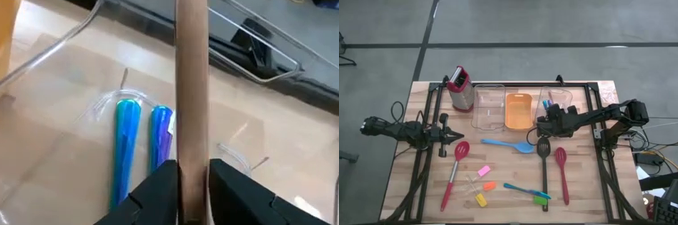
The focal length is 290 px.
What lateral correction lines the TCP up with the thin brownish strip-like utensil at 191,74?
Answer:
0.3 centimeters left
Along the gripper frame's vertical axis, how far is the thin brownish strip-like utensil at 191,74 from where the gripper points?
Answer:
3.7 centimeters up
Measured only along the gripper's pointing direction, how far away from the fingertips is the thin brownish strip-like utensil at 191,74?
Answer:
~0.6 centimeters
